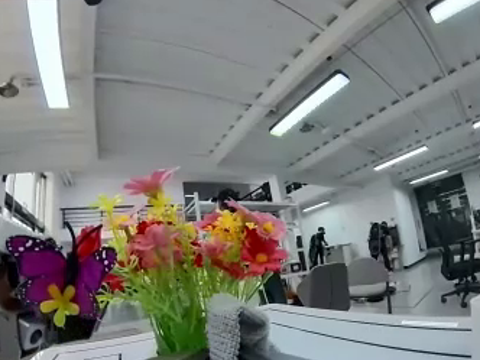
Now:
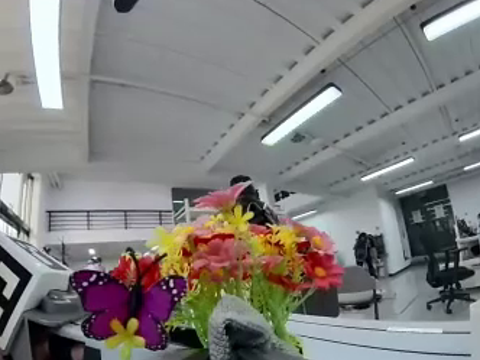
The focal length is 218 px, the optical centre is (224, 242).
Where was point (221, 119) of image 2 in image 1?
[229, 111]
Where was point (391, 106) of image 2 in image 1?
[401, 92]
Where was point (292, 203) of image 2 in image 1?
[304, 194]
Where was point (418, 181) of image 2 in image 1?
[432, 170]
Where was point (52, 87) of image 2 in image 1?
[56, 87]
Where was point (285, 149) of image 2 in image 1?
[295, 140]
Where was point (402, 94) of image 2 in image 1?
[413, 80]
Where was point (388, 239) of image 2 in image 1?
[403, 230]
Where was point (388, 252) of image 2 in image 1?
[403, 243]
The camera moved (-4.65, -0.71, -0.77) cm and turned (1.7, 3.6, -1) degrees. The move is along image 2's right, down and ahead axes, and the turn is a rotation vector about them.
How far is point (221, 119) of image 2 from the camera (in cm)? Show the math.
Same point in image 1: (229, 111)
Lens distortion: too large to triangulate
Depth ≈ 282.0 cm
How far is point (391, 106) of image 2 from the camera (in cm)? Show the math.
Same point in image 1: (401, 92)
Lens distortion: too large to triangulate
Depth ≈ 256.3 cm
